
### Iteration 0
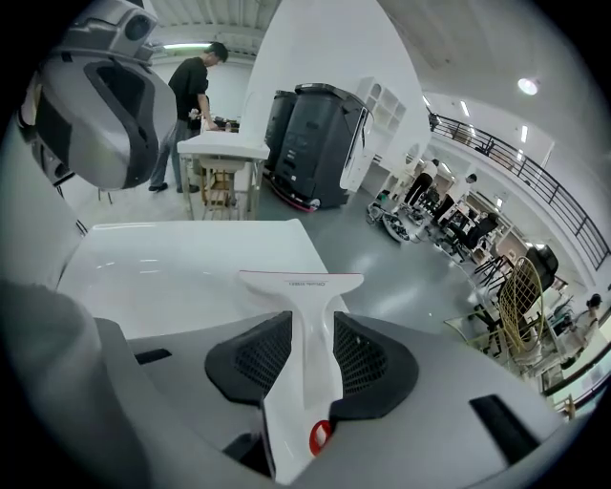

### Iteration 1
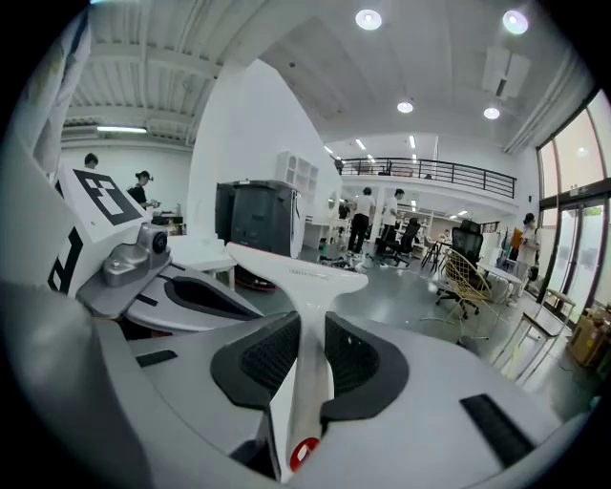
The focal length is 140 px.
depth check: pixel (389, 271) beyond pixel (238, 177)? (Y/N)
Y.
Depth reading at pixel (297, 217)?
The camera is 1.53 m from pixel (297, 217).
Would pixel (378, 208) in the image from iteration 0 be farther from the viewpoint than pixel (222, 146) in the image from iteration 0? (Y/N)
Y.
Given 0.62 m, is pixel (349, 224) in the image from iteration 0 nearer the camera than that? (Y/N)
N.
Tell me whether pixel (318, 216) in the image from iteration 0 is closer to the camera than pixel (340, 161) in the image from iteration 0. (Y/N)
N.
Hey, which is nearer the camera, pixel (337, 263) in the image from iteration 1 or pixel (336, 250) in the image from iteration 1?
Pixel (337, 263) in the image from iteration 1, by the look of it.
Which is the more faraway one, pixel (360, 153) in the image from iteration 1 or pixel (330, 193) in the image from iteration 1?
Pixel (360, 153) in the image from iteration 1 is farther.
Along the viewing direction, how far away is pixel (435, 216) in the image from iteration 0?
The depth is 3.74 m.
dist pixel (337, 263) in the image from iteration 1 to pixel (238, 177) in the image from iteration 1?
Somewhere around 1.93 m.
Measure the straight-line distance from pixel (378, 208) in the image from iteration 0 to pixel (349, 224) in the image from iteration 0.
I'd say 0.58 m.
